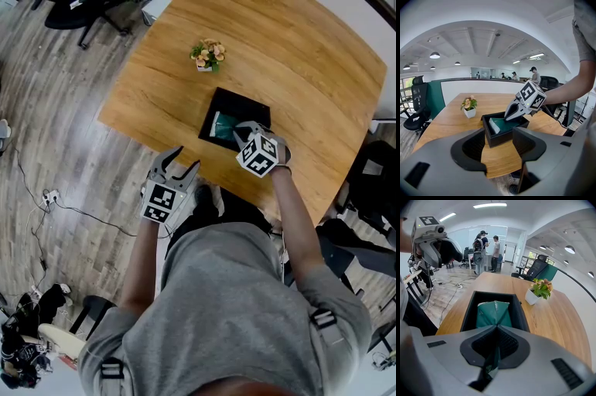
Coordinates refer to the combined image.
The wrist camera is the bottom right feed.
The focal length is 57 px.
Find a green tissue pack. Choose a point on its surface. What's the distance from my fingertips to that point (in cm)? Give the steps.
Where the fingertips would meet: at (495, 324), depth: about 10.7 cm
Green tissue pack: at (493, 312), depth: about 12.9 cm
Forward = object depth - fingertip depth = 12.9 - 10.7 = 2.2 cm
Right of the fingertips: about -0.6 cm
Down from the fingertips: about -1.8 cm
Distance = sqrt(forward^2 + right^2 + down^2) = sqrt(2.2^2 + (-0.6)^2 + (-1.8)^2) = 2.9 cm
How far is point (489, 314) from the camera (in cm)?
12.6
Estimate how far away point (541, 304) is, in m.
0.300
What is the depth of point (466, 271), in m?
2.488
